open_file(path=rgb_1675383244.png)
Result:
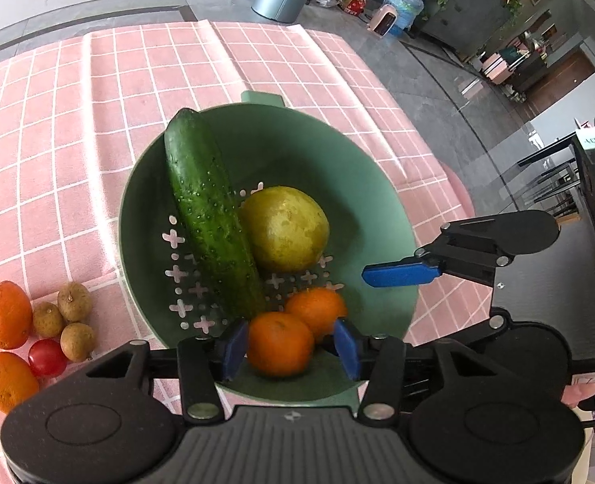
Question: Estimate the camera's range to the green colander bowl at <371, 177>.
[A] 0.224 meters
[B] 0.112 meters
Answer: [A]

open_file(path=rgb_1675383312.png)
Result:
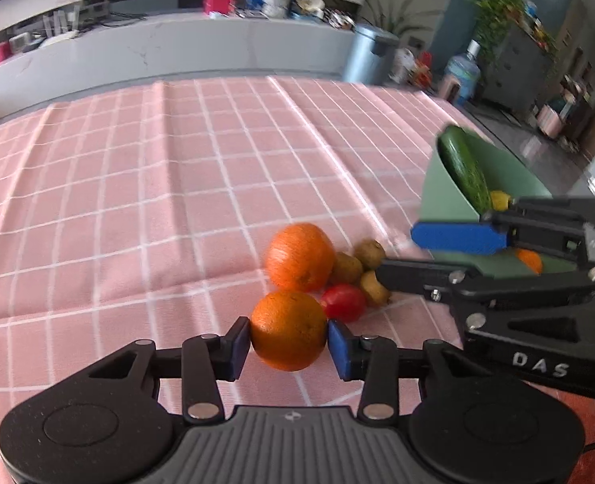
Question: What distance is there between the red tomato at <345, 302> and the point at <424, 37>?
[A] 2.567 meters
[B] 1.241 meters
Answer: [A]

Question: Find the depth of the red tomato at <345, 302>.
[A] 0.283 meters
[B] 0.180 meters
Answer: [B]

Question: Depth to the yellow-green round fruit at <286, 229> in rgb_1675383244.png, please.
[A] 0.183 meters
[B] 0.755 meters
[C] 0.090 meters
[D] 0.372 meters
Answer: [A]

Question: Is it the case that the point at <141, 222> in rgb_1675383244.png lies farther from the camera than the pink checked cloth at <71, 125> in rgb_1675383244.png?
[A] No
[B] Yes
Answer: [A]

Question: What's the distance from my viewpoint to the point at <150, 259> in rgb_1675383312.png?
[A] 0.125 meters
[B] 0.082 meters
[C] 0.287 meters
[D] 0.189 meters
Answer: [D]

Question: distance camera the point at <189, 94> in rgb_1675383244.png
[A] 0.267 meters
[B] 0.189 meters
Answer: [A]

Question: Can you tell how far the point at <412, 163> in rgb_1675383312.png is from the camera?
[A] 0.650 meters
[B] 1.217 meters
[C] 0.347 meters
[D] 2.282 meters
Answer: [C]

